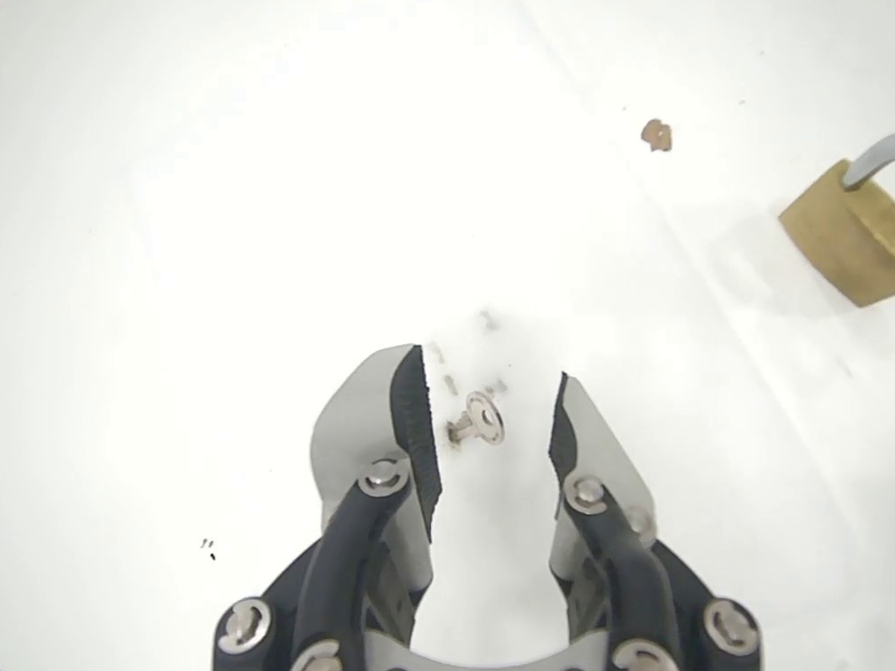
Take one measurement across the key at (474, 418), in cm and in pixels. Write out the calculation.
True span ≈ 1.8 cm
Edges: (473, 392), (476, 437)
Apparent span = sqrt((476 - 473)^2 + (437 - 392)^2) = 45 px
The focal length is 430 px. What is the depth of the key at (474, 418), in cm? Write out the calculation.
Depth = focal length * true span / apparent span = 430 * 1.8 / 45 = 17.2 cm
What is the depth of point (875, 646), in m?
0.141
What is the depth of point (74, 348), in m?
0.200
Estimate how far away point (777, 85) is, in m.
0.157
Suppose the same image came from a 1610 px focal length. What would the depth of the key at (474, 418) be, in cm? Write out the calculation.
Depth = focal length * true span / apparent span = 1610 * 1.8 / 45 = 64.4 cm
